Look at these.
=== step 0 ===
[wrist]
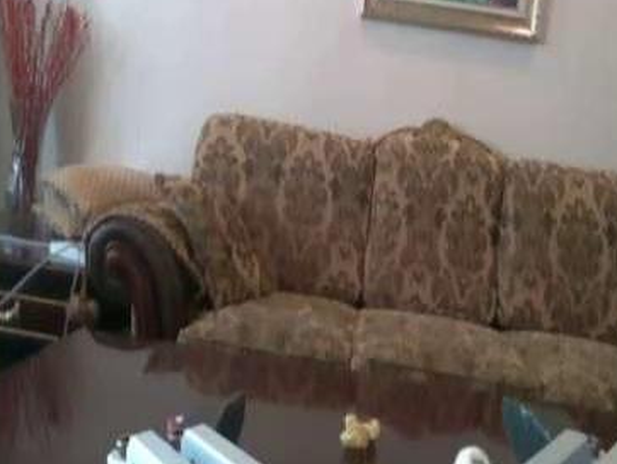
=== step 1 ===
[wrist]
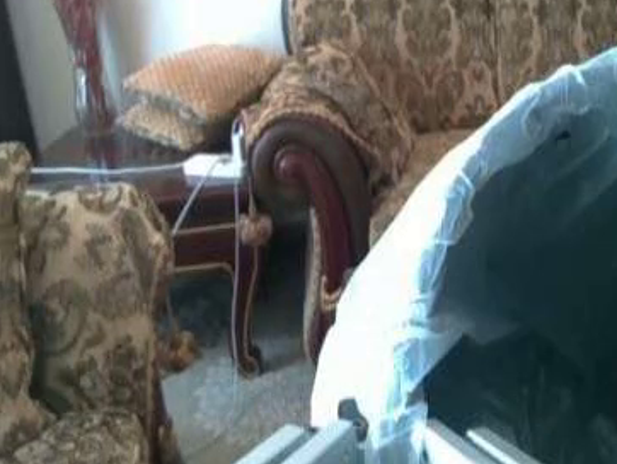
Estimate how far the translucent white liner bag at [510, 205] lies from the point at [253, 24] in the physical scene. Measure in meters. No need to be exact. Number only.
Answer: 2.2
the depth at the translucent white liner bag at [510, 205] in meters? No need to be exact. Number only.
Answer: 0.2
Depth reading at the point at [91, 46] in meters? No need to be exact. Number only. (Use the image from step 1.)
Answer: 2.2
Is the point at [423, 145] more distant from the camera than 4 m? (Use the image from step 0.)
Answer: no
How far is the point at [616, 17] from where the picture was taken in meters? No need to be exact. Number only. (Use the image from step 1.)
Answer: 2.0
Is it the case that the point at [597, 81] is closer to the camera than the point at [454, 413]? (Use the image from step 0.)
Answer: no
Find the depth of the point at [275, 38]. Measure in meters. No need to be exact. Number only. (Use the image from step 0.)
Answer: 2.6
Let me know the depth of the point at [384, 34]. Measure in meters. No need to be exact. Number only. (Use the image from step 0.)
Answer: 2.5
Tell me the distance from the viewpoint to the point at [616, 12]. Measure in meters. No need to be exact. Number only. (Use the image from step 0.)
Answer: 2.4
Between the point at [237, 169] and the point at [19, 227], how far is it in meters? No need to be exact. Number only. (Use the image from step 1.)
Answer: 0.7
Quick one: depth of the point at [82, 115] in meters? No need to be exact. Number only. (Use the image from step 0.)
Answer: 2.7
